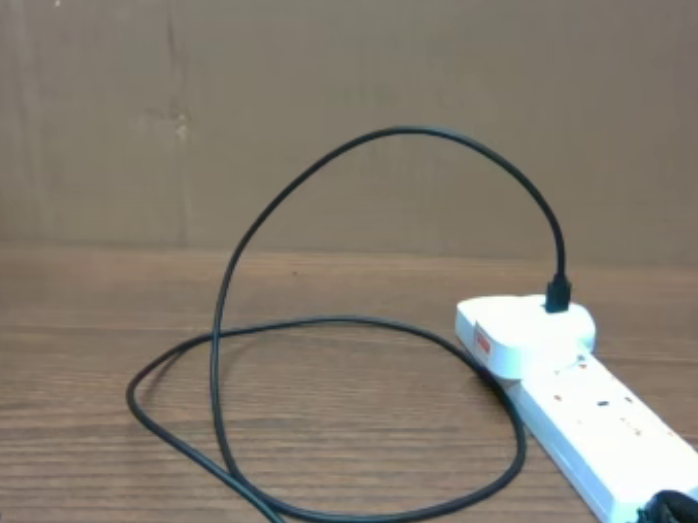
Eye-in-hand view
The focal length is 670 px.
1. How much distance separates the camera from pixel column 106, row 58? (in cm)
57.7 cm
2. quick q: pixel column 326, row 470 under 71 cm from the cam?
yes
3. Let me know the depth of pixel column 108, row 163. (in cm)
61.4 cm
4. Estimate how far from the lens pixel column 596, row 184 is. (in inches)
23.7 in
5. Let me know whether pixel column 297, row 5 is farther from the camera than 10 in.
yes
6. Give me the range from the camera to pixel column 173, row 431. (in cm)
38.9 cm
